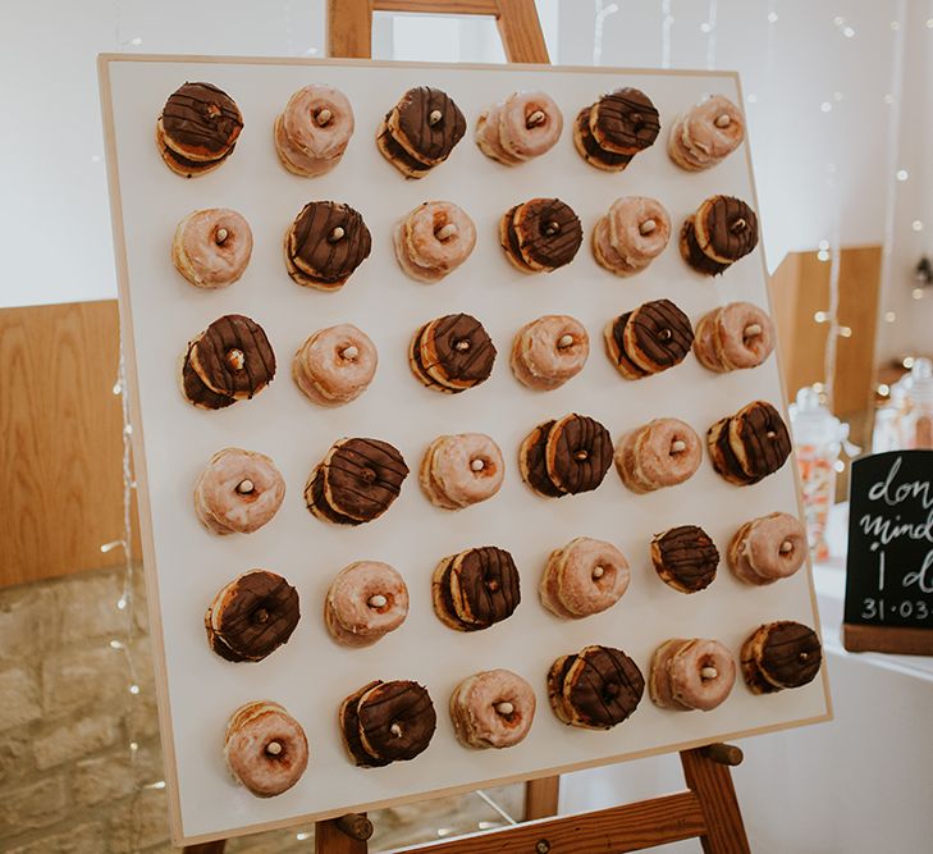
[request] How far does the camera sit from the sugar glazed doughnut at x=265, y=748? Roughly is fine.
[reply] 156 cm.
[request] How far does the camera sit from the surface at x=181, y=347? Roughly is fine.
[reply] 160 cm.
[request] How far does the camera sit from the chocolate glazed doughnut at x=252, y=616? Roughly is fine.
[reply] 157 cm.
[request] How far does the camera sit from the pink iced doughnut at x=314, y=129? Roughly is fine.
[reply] 162 cm.
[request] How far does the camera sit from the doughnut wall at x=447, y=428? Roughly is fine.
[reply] 170 cm.
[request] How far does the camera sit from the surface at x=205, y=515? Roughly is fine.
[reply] 158 cm.
